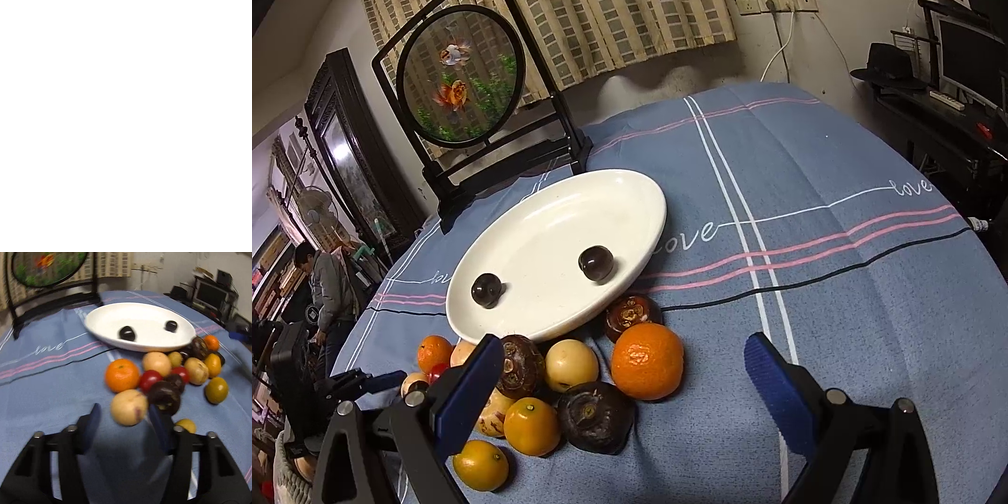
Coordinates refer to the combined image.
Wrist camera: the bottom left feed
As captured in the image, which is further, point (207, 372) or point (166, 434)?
point (207, 372)

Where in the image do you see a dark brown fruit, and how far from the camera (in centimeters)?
[165, 400], 11.2 centimeters

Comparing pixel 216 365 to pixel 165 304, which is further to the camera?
pixel 165 304

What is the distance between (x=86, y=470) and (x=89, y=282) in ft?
1.73

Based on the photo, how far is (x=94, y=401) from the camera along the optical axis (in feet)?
0.46

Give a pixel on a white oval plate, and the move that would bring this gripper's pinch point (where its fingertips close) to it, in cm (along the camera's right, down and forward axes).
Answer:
[105,317], offset (-5.1, -18.7, 14.6)

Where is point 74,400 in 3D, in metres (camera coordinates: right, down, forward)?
(-0.065, 0.029, 0.139)

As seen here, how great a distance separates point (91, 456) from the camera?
0.320 feet

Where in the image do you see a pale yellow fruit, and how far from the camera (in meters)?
[129,407], 0.113 meters

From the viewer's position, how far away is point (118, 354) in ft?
0.66

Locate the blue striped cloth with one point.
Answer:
[37, 387]

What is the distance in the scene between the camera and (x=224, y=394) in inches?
4.97

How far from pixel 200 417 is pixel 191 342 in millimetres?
116

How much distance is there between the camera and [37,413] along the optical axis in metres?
0.12

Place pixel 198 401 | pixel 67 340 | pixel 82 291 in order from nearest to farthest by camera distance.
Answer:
pixel 198 401
pixel 67 340
pixel 82 291

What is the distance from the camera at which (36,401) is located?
0.13 metres

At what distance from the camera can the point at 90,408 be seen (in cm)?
13.4

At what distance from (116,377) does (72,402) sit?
0.07m

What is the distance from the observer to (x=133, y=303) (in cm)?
32.6

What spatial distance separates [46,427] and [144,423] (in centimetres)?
11.7

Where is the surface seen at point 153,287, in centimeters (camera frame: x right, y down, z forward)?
(31.7, -102.2, 103.6)
